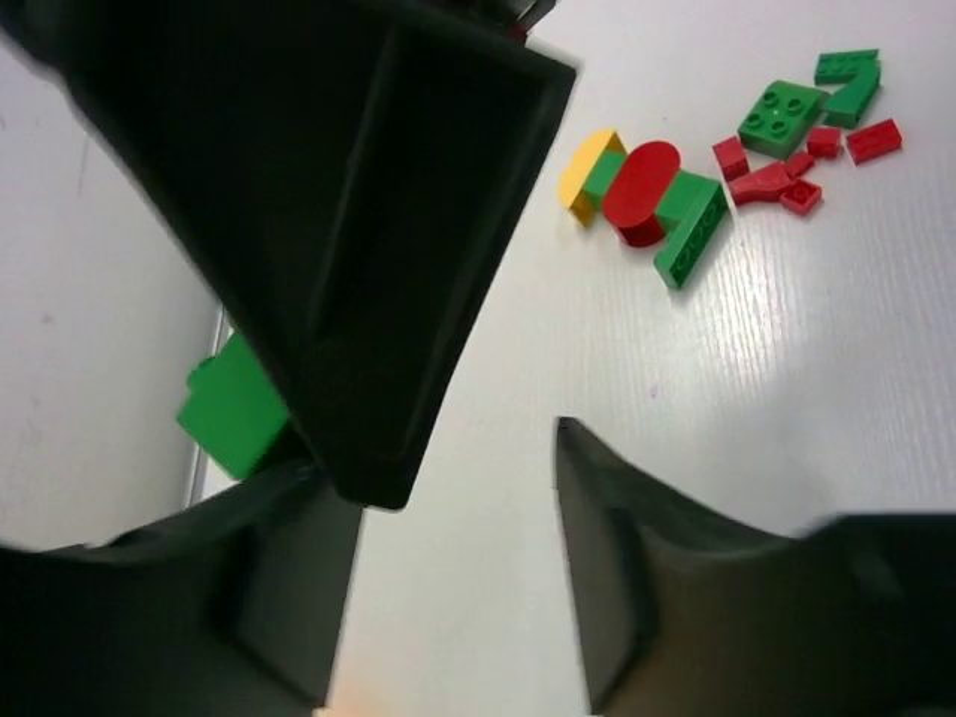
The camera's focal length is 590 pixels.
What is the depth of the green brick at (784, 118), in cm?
37.5
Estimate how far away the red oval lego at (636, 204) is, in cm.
37.6
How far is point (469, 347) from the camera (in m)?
0.442
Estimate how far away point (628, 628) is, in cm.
7.6
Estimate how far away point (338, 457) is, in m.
0.100
